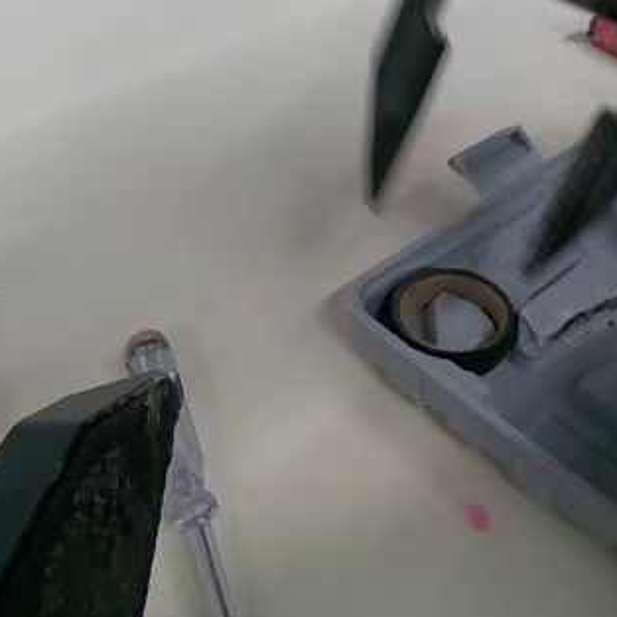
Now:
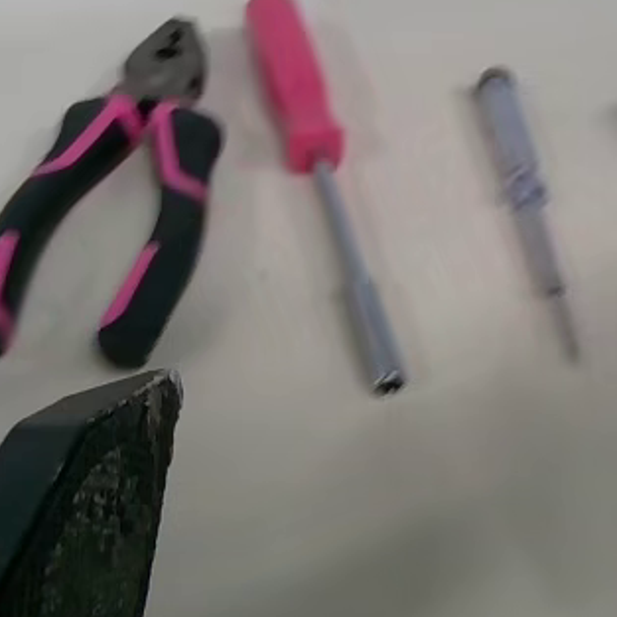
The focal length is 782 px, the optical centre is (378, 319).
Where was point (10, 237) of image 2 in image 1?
out of view
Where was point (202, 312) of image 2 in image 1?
out of view
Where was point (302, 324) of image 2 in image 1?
out of view
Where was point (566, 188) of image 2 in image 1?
[237, 483]
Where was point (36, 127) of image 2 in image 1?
out of view
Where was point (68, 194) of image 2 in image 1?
out of view
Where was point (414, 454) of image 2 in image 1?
out of view
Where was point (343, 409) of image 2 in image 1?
out of view
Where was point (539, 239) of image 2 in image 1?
[207, 578]
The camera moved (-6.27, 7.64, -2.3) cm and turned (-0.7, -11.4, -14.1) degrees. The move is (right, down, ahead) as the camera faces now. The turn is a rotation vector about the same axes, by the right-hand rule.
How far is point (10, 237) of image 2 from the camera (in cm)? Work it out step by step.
Match in image 1: out of view, so can't triangulate
Estimated depth ≈ 18.6 cm
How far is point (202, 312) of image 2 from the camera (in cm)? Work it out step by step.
Match in image 1: out of view, so can't triangulate
Estimated depth ≈ 18.9 cm
